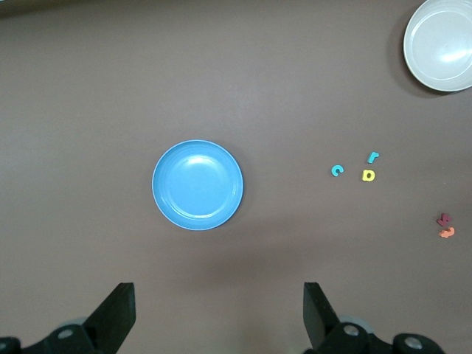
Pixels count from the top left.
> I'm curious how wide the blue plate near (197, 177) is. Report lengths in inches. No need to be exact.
approximately 8 inches
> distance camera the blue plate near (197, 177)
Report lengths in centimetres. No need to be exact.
approximately 64 centimetres
